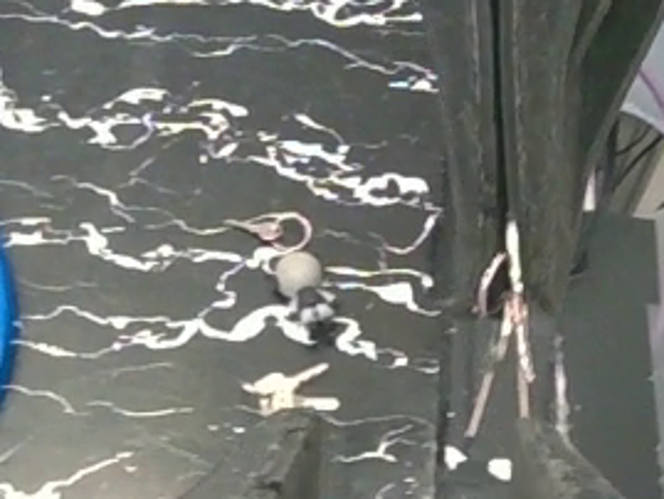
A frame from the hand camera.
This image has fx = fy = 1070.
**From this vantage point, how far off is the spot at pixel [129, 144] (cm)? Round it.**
67

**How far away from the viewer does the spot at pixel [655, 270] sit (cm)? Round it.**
64

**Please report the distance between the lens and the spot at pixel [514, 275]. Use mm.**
167

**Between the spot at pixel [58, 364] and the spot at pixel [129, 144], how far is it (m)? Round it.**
0.16

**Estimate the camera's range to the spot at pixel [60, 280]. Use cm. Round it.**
61

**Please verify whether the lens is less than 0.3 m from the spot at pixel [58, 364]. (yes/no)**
No.

